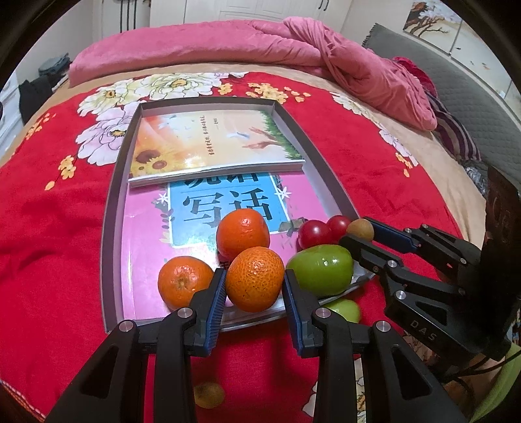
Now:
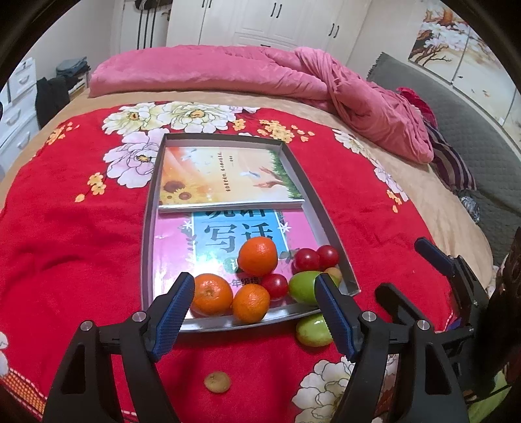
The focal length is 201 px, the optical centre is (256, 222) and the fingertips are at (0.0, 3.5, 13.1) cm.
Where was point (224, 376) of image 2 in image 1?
[215, 388]
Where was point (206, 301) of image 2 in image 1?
[179, 294]
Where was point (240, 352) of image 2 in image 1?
[234, 356]
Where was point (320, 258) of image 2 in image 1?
[332, 231]
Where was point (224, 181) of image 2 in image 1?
[207, 144]
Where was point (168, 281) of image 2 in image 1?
[140, 269]
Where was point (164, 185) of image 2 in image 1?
[137, 156]
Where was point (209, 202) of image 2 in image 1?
[188, 168]
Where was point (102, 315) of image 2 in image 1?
[76, 312]
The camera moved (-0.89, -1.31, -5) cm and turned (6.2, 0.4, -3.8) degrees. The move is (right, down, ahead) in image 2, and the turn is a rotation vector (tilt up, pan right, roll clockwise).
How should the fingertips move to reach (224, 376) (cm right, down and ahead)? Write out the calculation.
Match in image 1: (215, 388)
Lens distortion: too large to triangulate
Depth by eye ≈ 14.0 cm
Right of the camera ≈ -2.9 cm
Down from the camera ≈ 13.8 cm
From the fingertips = (right, down, depth) - fingertips = (-2.9, 13.8, 14.0) - (0.0, 3.5, 13.1) = (-2.9, 10.3, 0.9) cm
Is that point where the fingertips would close? no
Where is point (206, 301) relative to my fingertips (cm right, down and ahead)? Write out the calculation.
Match in image 1: (179, 294)
Lens distortion: large, but it has little effect on this depth
Without the rotation = (179, 294) rotated by (-6.2, -0.4, 3.8) degrees = (168, 314)
Parallax in x = 168 - 206 = -38 px
Pixels from centre = 168 - 256 = -88 px
Depth = (focal length × move right - pixels from centre × move ahead) / parallax = (201 × (-0.89) - (-88) × (-5)) / (-38) = (-178.89 - 440) / (-38) = -618.89 / (-38) = 16.3 cm
Right of the camera ≈ -4.4 cm
Down from the camera ≈ 6.9 cm
From the fingertips = (right, down, depth) - fingertips = (-4.4, 6.9, 16.3) - (0.0, 3.5, 13.1) = (-4.4, 3.4, 3.2) cm
Is that point where the fingertips would close? no
